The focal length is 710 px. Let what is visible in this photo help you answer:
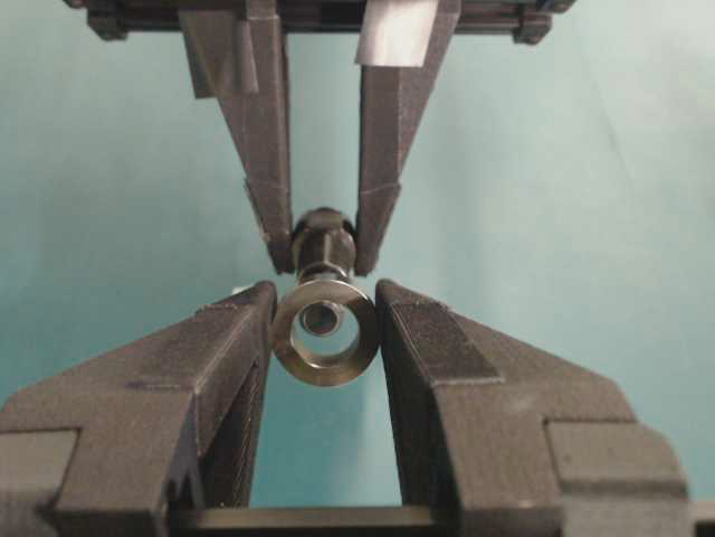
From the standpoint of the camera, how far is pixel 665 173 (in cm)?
28.2

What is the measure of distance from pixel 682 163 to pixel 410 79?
208mm

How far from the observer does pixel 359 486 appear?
0.652 ft

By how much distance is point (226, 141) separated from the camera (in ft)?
0.880

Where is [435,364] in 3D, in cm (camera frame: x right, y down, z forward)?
(1.1, 1.3, 8.9)

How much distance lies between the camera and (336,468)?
7.92 inches

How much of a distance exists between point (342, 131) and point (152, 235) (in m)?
0.085

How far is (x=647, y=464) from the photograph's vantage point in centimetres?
6.7

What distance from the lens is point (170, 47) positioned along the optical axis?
29.5 centimetres

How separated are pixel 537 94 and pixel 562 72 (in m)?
0.021

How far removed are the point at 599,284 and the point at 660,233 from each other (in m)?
0.038

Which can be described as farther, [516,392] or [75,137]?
[75,137]

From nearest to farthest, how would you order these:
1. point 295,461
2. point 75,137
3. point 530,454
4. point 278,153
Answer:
point 530,454
point 278,153
point 295,461
point 75,137

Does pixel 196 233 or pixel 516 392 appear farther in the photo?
pixel 196 233

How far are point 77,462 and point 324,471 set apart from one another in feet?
0.459

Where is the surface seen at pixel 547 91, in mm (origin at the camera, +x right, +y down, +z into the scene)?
(87, -74, 304)

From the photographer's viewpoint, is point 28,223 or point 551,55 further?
point 551,55

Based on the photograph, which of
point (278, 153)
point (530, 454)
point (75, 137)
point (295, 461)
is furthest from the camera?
point (75, 137)

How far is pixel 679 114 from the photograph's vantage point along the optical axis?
0.997 ft

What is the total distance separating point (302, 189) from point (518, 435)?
19.5cm

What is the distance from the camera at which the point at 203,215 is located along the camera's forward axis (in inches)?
9.72

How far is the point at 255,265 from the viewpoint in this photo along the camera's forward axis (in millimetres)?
237

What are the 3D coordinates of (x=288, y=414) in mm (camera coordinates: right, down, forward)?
(-16, 44, 209)
